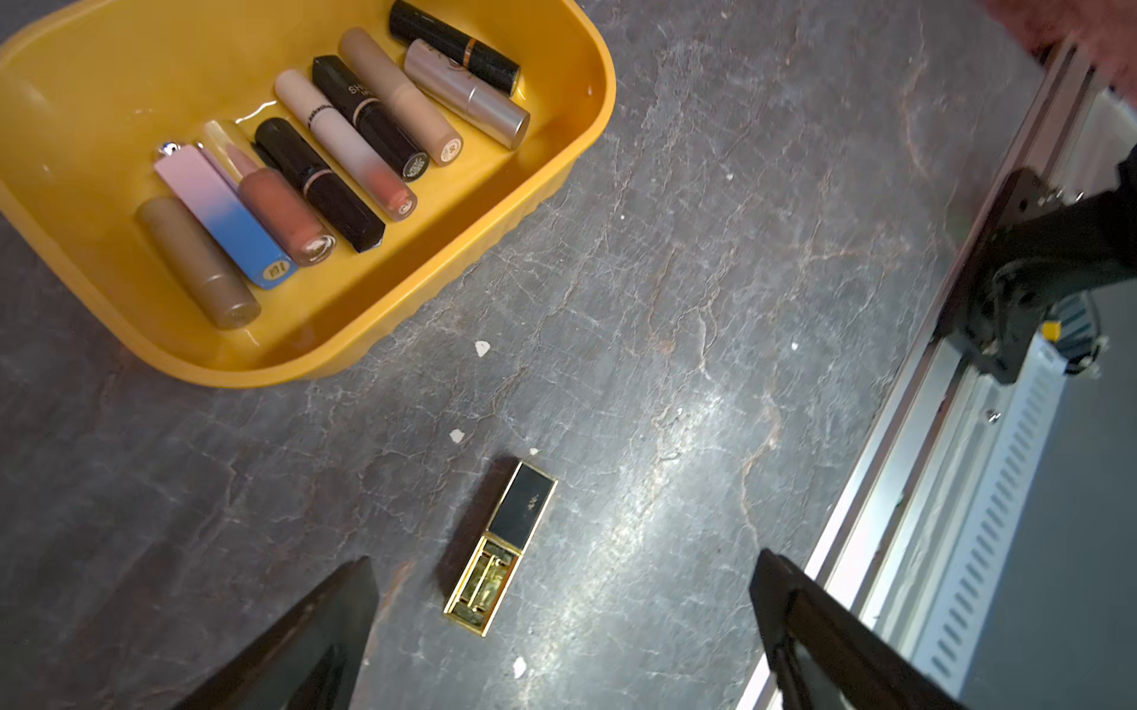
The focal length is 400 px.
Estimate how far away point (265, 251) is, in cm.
19.5
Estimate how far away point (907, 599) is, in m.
0.265
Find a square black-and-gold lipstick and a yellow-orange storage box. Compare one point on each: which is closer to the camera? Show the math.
Square black-and-gold lipstick: at (501, 546), depth ≈ 19.6 cm
Yellow-orange storage box: at (430, 277), depth ≈ 16.8 cm
Depths: 16.8 < 19.6
Answer: yellow-orange storage box
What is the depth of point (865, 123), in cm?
34.5
